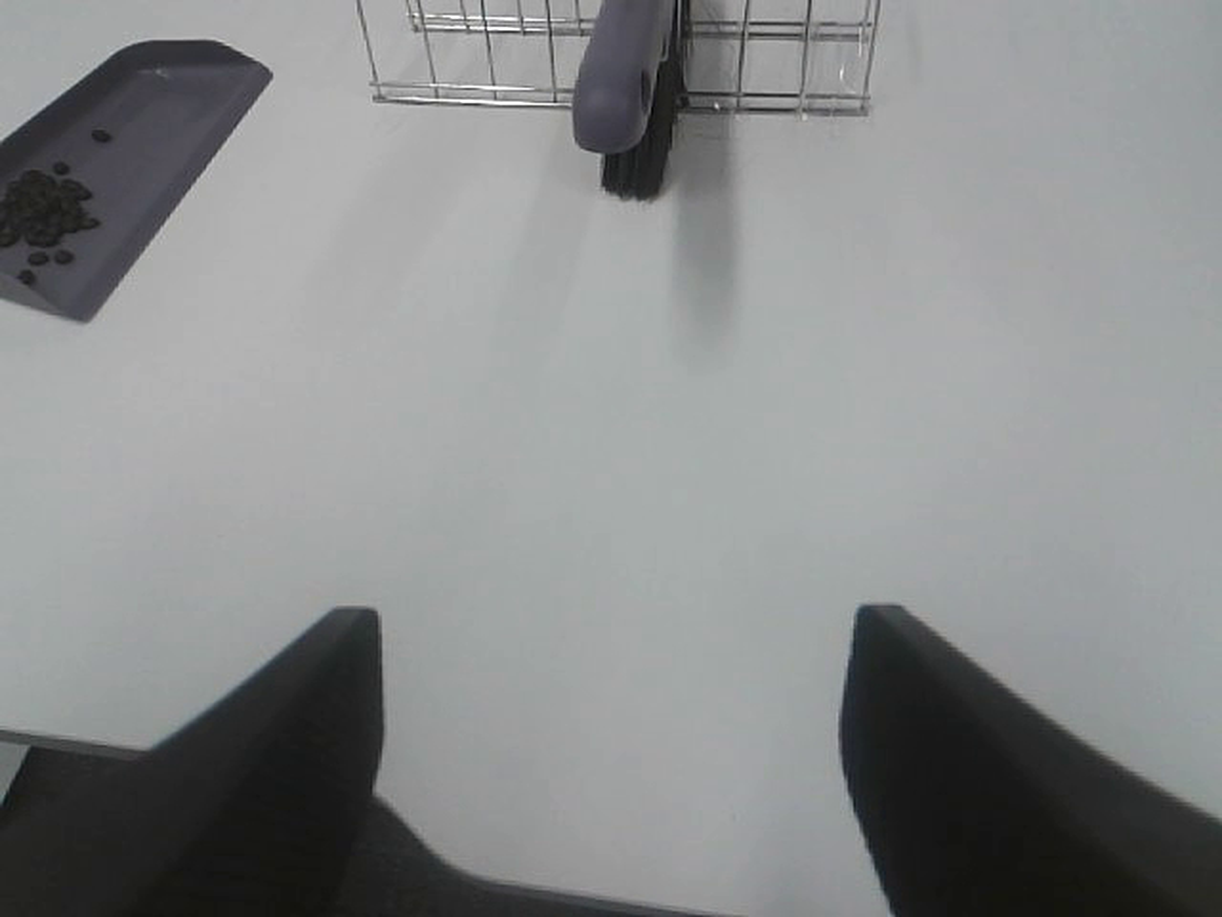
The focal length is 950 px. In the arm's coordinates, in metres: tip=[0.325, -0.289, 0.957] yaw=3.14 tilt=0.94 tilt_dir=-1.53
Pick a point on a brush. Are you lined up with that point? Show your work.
Brush: pixel (629, 79)
Where the gripper would land if lowered vertically: (636, 906)
Offset right in the picture ≈ 0.005 m
Offset up in the picture ≈ 0.266 m
Picture right, in the arm's axes = (cos(yaw), sin(yaw)) = (cos(3.14), sin(3.14)) = (-1.000, 0.002)
Picture up, in the arm's axes = (-sin(yaw), cos(yaw)) = (-0.002, -1.000)
Move = offset right × picture right + offset up × picture up = 0.005 × (-1.000, 0.002) + 0.266 × (-0.002, -1.000) = (-0.006, -0.266) m
Goal = tip + move = (0.325, -0.289) + (-0.006, -0.266) = (0.319, -0.555) m
Distance to move = √((-0.006)² + (-0.266)²) = 0.266 m
Lined up (within 0.02 m)? 0.266 ≥ 0.02, so no
